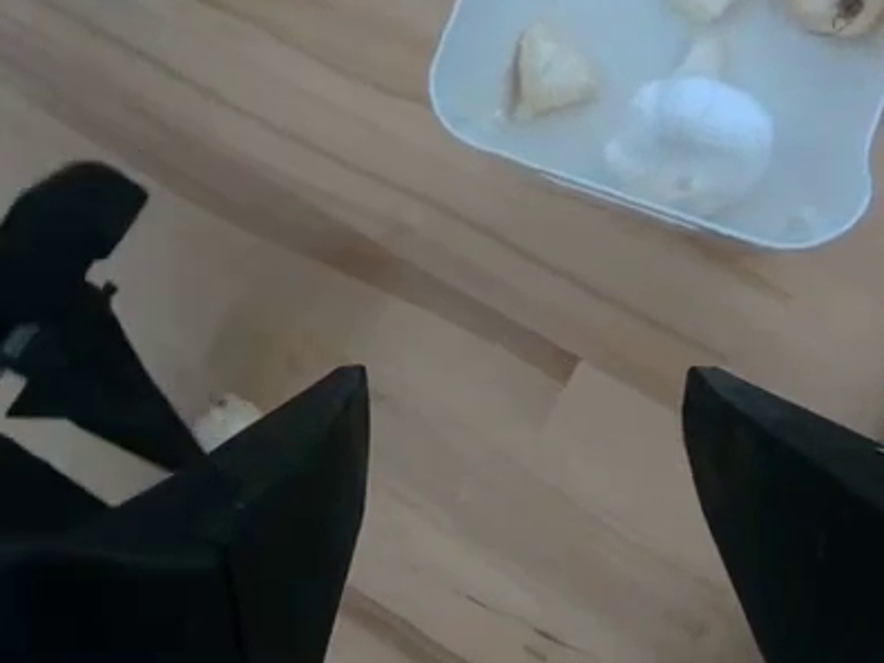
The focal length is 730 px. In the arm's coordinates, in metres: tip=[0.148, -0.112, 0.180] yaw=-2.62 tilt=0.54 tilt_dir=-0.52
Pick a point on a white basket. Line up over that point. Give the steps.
White basket: at (505, 56)
Spot straight below the gripper: (631, 368)
Offset right in the image ≈ -0.040 m
Offset up in the image ≈ 0.115 m
Image right, in the arm's axes = (cos(yaw), sin(yaw)) = (cos(-2.62), sin(-2.62)) = (-0.867, -0.498)
Image up, in the arm's axes = (-sin(yaw), cos(yaw)) = (0.498, -0.867)
Move = offset right × image right + offset up × image up = -0.040 × (-0.867, -0.498) + 0.115 × (0.498, -0.867) = (0.092, -0.080) m
Goal = tip + move = (0.148, -0.112) + (0.092, -0.080) = (0.240, -0.192) m
Length of the move = √(0.092² + (-0.080)²) = 0.122 m
Lined up before the move (within 0.02 m)? 0.122 ≥ 0.02, so no
